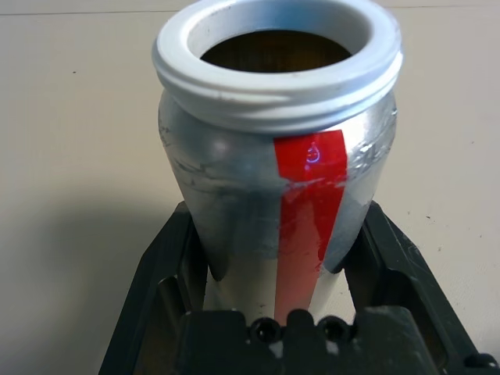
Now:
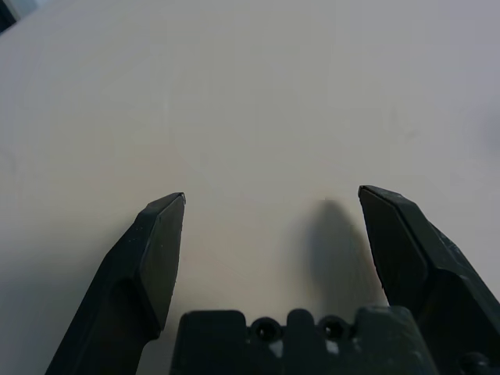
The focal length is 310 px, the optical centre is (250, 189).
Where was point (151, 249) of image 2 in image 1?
on the gripper
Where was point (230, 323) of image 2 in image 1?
on the gripper
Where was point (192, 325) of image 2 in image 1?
on the gripper
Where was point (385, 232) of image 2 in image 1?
on the gripper
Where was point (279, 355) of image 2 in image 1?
on the gripper
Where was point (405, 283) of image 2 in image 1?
on the gripper
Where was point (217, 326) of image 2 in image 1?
on the gripper
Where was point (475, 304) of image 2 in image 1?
on the gripper
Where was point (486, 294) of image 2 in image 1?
on the gripper
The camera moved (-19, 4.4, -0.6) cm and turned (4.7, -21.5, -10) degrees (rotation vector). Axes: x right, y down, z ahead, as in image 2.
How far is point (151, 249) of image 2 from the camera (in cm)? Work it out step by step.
Match in image 1: it moves with the camera, so can't triangulate
Estimated depth ≈ 8.7 cm
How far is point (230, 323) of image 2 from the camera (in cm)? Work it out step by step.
Match in image 1: it moves with the camera, so can't triangulate
Estimated depth ≈ 6.1 cm
